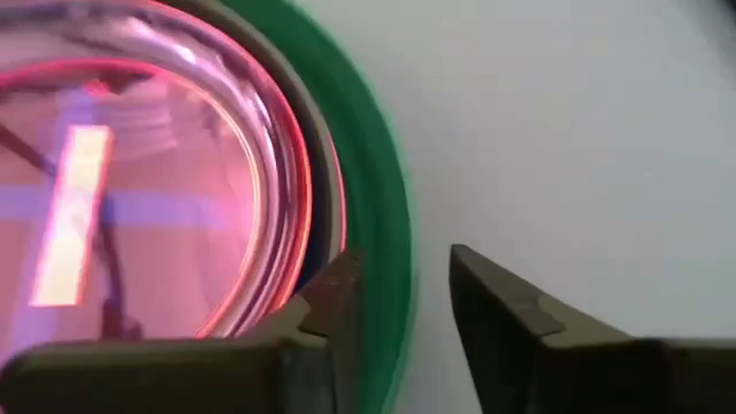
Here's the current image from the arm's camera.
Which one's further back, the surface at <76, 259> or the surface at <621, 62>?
The surface at <621, 62>.

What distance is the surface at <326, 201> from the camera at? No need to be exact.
13 cm.

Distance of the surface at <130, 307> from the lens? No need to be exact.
12 cm.

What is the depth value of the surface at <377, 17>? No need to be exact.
20 cm.

